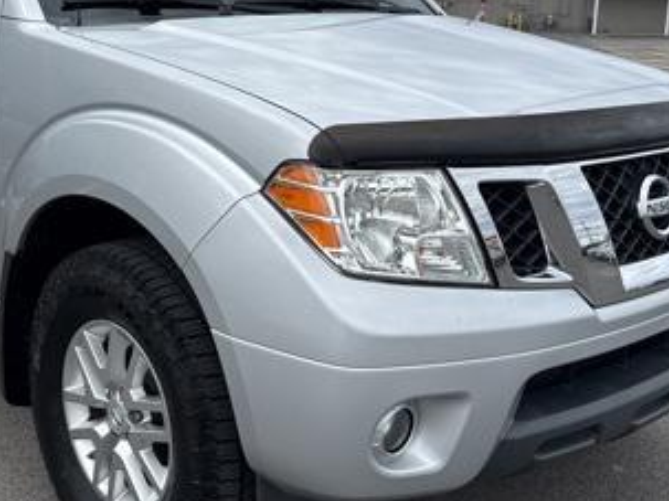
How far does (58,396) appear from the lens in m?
2.75

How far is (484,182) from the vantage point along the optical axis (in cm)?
217

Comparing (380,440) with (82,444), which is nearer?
(380,440)

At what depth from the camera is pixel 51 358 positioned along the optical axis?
2.71m

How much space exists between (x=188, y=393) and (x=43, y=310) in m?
0.65

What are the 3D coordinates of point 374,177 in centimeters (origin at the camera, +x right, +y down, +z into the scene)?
(8, -15, 211)

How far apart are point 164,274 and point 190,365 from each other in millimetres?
228

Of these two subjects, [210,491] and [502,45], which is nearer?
[210,491]

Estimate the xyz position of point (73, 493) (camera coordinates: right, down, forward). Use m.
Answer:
(-0.69, 0.64, 2.72)

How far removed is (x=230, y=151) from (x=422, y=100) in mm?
430

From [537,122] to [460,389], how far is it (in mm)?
590

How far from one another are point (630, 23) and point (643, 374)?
5900 centimetres

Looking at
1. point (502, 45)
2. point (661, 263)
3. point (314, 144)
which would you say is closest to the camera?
point (314, 144)

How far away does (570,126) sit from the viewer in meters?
2.28

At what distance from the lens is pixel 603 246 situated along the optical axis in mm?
2326

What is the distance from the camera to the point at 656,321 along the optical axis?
245cm

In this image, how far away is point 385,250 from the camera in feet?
6.90

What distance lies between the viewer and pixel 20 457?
3252 mm

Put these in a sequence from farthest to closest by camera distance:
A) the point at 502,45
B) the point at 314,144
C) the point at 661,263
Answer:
the point at 502,45 > the point at 661,263 > the point at 314,144

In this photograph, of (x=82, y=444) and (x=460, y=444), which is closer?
(x=460, y=444)

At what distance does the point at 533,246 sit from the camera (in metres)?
2.24

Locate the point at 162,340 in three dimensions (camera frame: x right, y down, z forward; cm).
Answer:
(-38, 20, 227)

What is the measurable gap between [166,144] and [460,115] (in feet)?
2.12
